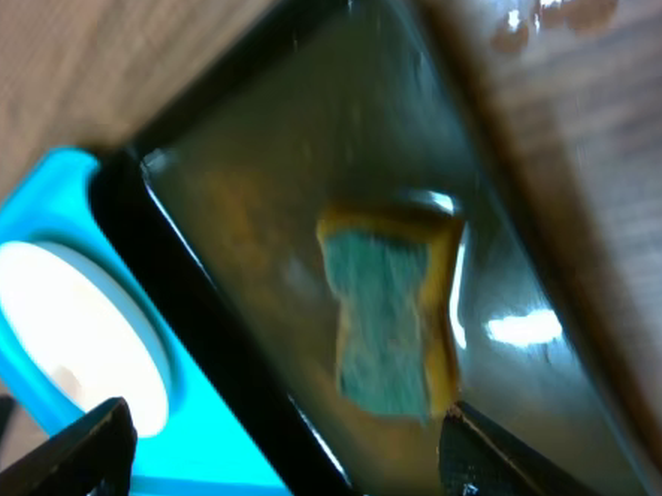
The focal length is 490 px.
[request] Estimate how far from the lens the spot at (115, 145) is.
[reply] 268 millimeters
[request] camera-to-spot at (3, 154) minus camera-to-spot at (227, 278)?
[reply] 53 millimeters
[request] What is the distance between the spot at (117, 466) and the spot at (115, 145), measured point to point?
[reply] 226 millimeters
[request] Is it the case that the spot at (172, 239) lies farther from the camera than the spot at (659, 260)? Answer yes or no.
[reply] yes
[request] Is the distance from the camera to the spot at (60, 393) greater than the distance to the spot at (117, 466)? Answer yes or no.
[reply] yes
